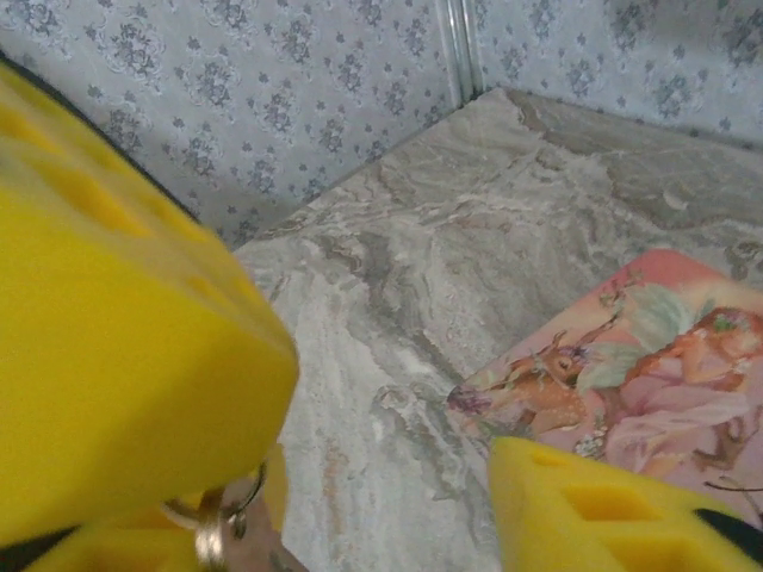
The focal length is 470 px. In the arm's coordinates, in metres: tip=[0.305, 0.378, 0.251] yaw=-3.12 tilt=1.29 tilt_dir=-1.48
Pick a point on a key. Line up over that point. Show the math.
Key: pixel (215, 539)
Going straight down, the gripper lands at: (388, 462)
Gap right in the image ≈ -0.016 m
Gap up in the image ≈ -0.023 m
Image right, in the arm's axes = (cos(yaw), sin(yaw)) = (cos(-3.12), sin(-3.12)) = (-1.000, -0.022)
Image up, in the arm's axes = (-sin(yaw), cos(yaw)) = (0.022, -1.000)
Move = gap right × image right + gap up × image up = -0.016 × (-1.000, -0.022) + (-0.023) × (0.022, -1.000) = (0.015, 0.023) m
Target = tip + move = (0.305, 0.378) + (0.015, 0.023) = (0.320, 0.401) m
Distance to move = √(0.015² + 0.023²) = 0.027 m
Already lined up (within 0.02 m)? 0.027 ≥ 0.02, so no
